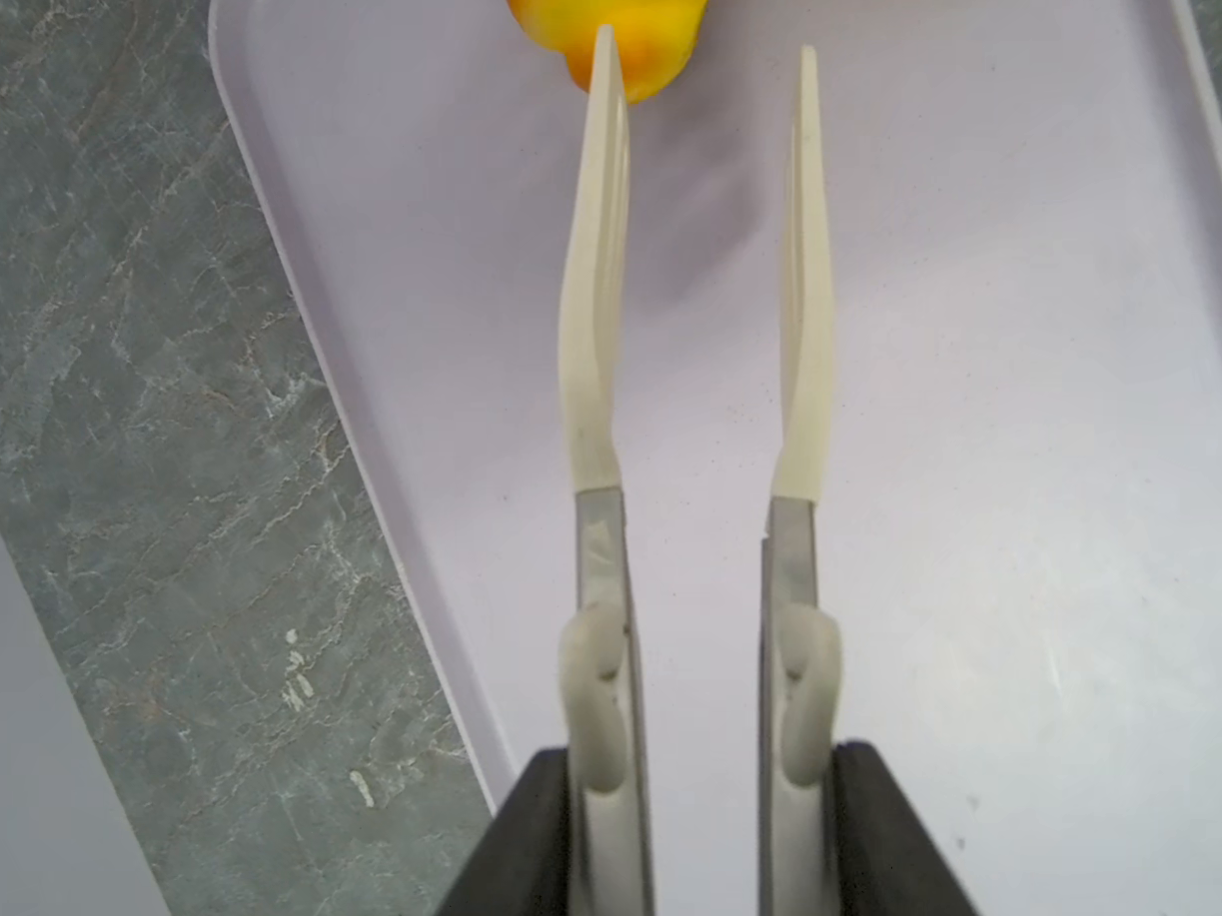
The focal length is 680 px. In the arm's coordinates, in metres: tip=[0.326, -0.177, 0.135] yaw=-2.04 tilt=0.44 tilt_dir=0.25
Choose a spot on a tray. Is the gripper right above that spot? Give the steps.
Tray: pixel (1108, 679)
Where the gripper would land: (685, 796)
Gap right in the picture ≈ 0.087 m
Gap up in the picture ≈ -0.035 m, after correcting for the viewing angle (in raw pixels, the point is above the landing spot)
Picture right, in the arm's axes = (cos(yaw), sin(yaw)) = (cos(-2.04), sin(-2.04)) = (-0.452, -0.892)
Picture up, in the arm's axes = (-sin(yaw), cos(yaw)) = (0.892, -0.452)
Move = gap right × picture right + gap up × picture up = 0.087 × (-0.452, -0.892) + (-0.035) × (0.892, -0.452) = (-0.071, -0.062) m
Goal = tip + move = (0.326, -0.177) + (-0.071, -0.062) = (0.255, -0.239) m
Distance to move = √((-0.071)² + (-0.062)²) = 0.094 m
Lined up (within 0.02 m)? 0.094 ≥ 0.02, so no
